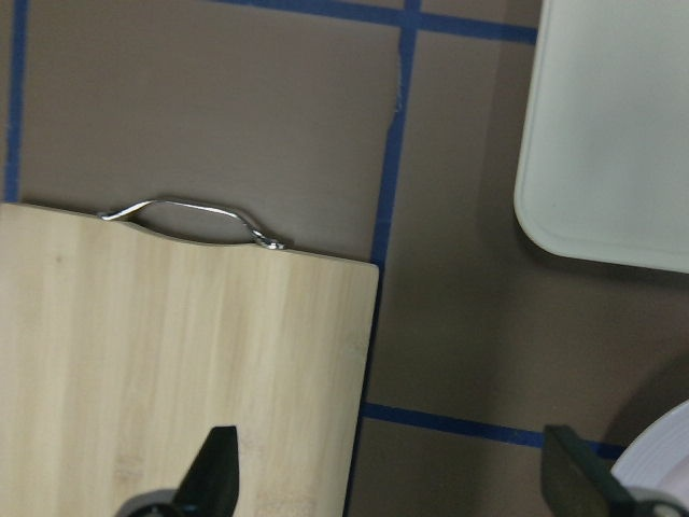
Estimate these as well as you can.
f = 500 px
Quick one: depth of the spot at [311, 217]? 0.309 meters
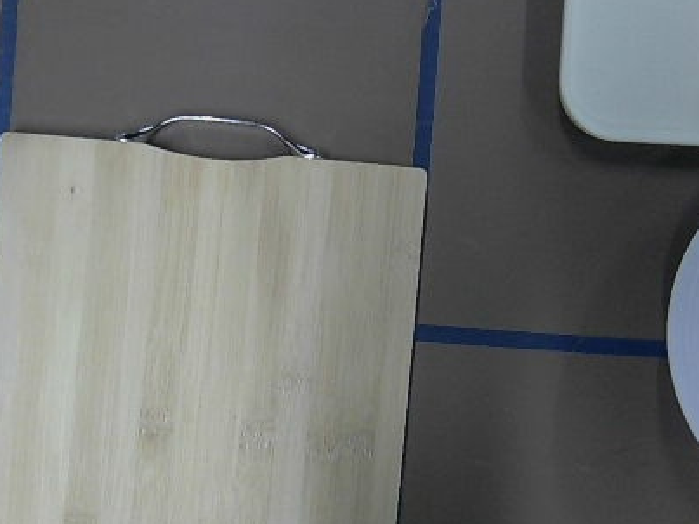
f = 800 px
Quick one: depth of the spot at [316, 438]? 0.457 meters
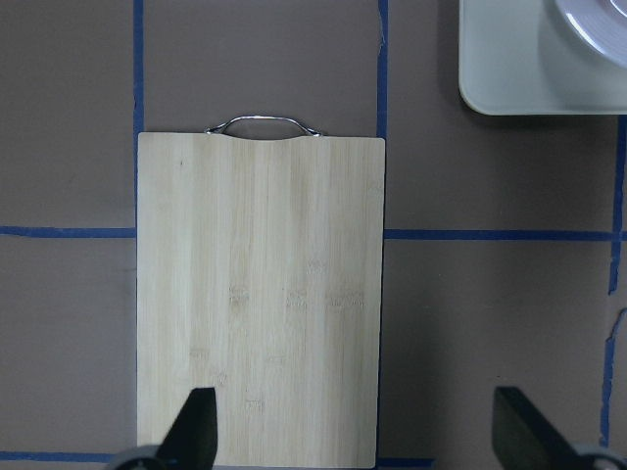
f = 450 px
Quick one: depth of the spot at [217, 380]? 0.457 meters
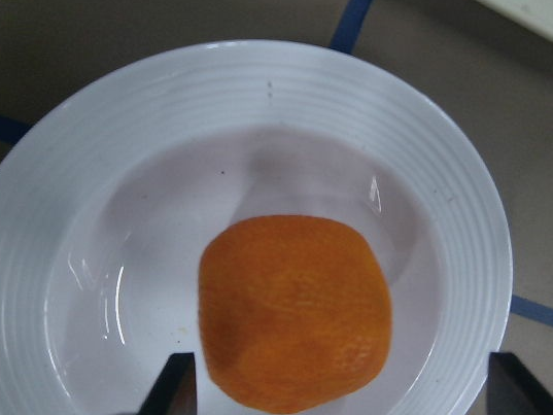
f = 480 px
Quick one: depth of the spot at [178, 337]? 0.219 meters
